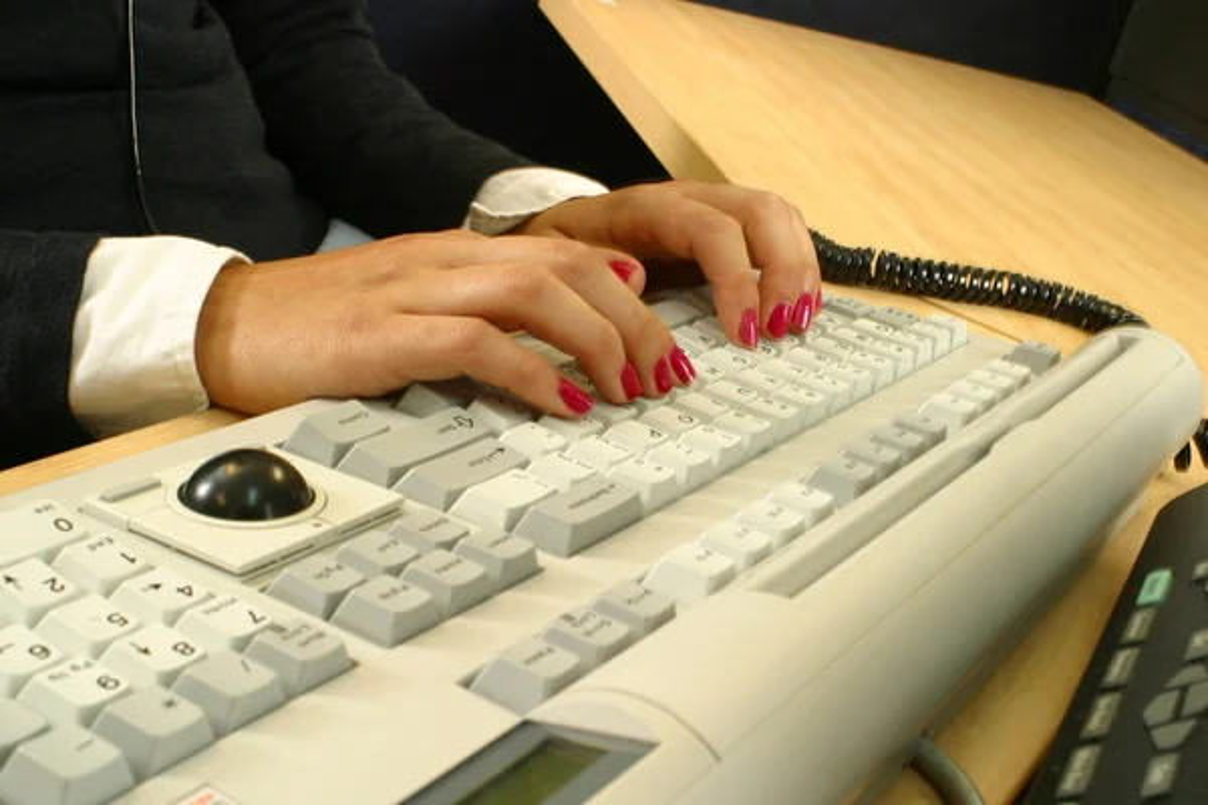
1. How wide is the white keycap at [154, 729] where the fingers would close on it?
About 15 millimeters, judging by the image.
2. How much distance separates the camera from the white keycap at [154, 729]?
Estimated at 322 millimeters.
3. Please, the length of the arrow key at [152, 657]?
19 millimeters, roughly.
4. what depth is the arrow key at [152, 657] at
338 millimeters from the camera.
